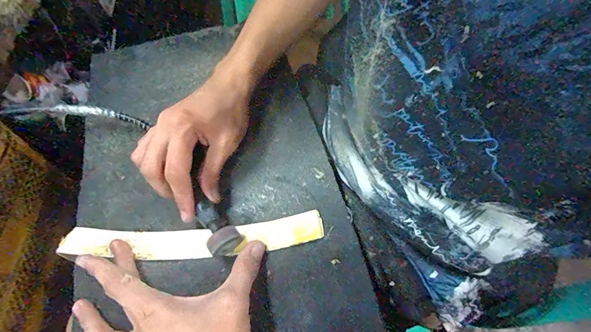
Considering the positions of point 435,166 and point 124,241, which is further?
point 124,241

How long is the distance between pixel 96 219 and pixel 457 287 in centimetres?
38.4

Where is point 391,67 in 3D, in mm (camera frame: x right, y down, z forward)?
(69, -71, 223)

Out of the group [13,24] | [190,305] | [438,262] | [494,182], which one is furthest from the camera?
[13,24]

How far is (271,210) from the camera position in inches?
12.99

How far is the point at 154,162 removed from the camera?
0.969 ft

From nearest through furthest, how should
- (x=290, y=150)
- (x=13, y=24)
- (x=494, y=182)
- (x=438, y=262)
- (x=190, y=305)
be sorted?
(x=494, y=182) → (x=190, y=305) → (x=438, y=262) → (x=290, y=150) → (x=13, y=24)

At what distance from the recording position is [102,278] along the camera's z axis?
27.4cm

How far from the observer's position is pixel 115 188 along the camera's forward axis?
1.174ft

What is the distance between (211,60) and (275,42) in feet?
0.465

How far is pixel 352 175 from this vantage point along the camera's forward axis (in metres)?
0.334

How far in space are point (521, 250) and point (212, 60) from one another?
423 mm

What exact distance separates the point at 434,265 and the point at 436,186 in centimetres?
9.1

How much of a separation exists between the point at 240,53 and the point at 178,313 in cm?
26.2

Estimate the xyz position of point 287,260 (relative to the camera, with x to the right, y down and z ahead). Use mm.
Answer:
(-8, 93, 306)

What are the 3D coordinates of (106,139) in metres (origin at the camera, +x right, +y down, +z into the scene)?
(-0.239, -0.033, 0.394)

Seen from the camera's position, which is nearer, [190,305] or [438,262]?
[190,305]

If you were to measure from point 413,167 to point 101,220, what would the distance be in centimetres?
32.5

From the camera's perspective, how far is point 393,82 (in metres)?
0.230

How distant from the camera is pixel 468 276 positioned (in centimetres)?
30.5

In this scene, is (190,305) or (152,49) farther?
(152,49)

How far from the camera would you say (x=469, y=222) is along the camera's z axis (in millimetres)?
268

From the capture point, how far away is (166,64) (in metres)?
0.444
